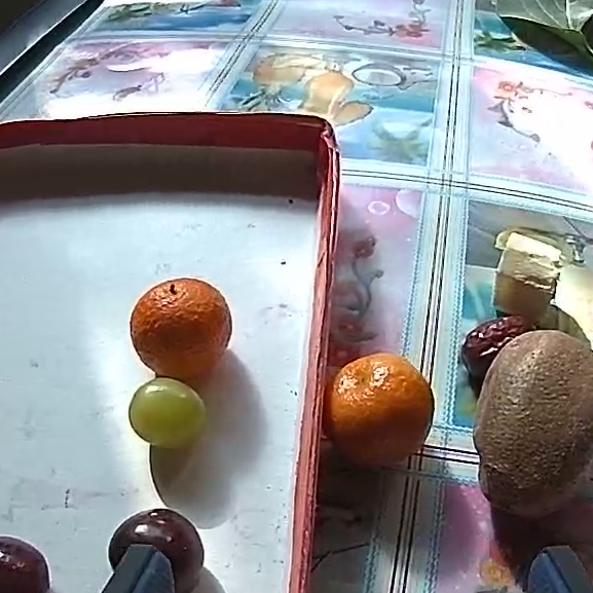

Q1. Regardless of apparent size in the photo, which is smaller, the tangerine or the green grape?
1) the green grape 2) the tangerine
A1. 1)

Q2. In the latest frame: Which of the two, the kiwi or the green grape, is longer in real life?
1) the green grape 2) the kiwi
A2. 2)

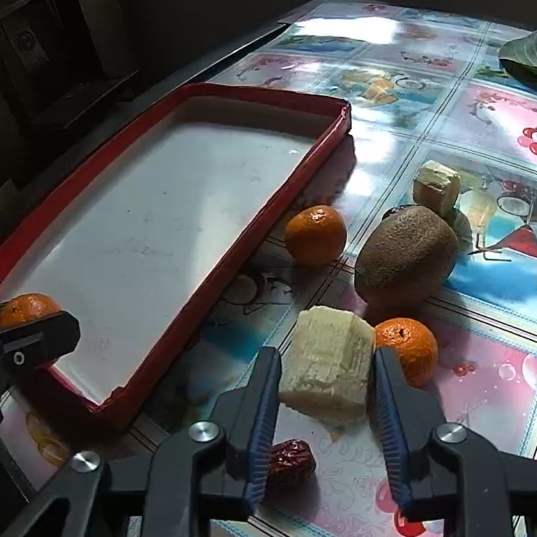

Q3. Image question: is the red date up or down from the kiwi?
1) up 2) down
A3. 2)

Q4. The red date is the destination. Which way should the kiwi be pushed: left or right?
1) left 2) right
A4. 1)

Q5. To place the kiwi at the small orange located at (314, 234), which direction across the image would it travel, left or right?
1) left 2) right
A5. 1)

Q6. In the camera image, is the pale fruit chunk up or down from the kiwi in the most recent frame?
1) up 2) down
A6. 2)

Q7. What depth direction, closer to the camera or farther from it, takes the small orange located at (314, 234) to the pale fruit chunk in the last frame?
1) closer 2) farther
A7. 1)

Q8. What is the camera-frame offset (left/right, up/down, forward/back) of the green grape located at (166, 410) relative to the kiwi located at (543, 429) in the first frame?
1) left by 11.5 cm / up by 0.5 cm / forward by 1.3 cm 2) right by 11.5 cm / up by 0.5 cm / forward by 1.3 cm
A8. 1)

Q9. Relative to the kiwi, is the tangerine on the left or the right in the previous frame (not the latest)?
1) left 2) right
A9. 1)

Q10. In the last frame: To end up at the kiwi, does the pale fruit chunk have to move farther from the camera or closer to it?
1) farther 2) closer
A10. 1)

